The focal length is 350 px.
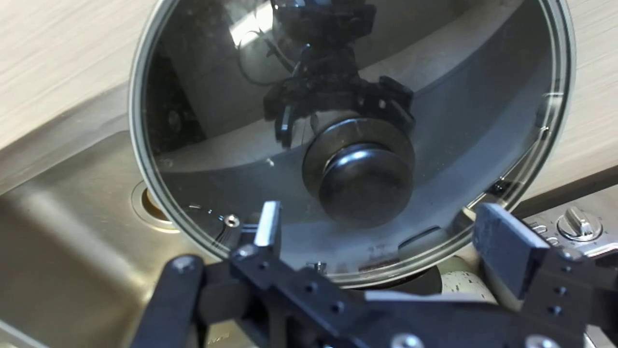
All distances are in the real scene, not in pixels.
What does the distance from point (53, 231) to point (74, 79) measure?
435 millimetres

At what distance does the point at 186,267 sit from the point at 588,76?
368 millimetres

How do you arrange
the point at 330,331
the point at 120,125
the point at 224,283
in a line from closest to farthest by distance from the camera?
the point at 330,331 < the point at 224,283 < the point at 120,125

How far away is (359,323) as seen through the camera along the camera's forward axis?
0.079m

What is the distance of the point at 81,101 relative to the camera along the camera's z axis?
11.50 inches

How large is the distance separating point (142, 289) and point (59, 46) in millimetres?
550

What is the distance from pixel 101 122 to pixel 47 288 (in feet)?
1.389

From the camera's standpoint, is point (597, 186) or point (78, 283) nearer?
point (597, 186)

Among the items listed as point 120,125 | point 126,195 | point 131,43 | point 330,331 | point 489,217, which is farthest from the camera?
point 126,195

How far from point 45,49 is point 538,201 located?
0.471 metres

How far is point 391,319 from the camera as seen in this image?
3.13 inches

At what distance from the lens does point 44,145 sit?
0.312m

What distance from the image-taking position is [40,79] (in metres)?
0.281

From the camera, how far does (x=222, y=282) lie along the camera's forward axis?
110 mm

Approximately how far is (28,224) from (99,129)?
40.1cm

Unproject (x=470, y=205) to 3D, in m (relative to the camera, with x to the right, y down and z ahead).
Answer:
(0.106, 0.020, 0.235)

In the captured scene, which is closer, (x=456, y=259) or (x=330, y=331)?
(x=330, y=331)

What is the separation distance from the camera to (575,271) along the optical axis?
4.22 inches

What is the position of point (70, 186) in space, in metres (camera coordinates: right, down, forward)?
(-0.395, 0.018, 0.583)

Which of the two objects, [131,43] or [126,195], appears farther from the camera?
[126,195]

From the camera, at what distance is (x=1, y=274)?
0.517 metres

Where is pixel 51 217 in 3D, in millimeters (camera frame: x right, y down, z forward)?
(-434, 70, 594)

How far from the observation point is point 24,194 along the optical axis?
57.0 centimetres
